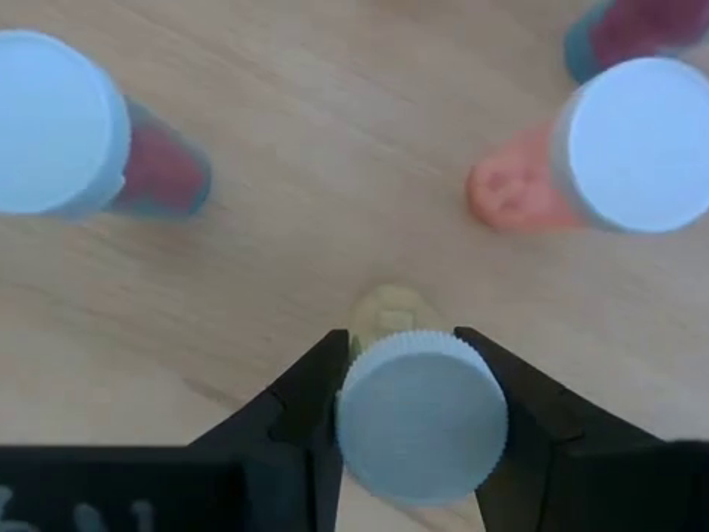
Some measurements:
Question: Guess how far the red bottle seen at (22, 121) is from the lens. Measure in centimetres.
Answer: I'd say 7.1 centimetres.

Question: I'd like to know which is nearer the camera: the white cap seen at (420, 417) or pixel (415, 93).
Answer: The white cap seen at (420, 417), by the look of it.

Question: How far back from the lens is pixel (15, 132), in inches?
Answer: Somewhere near 2.8 inches.

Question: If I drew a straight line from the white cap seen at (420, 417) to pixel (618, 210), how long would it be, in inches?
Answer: Around 1.7 inches.

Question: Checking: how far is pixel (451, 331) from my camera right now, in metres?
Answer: Roughly 0.136 metres from the viewpoint.

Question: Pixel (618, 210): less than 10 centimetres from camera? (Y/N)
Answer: Y

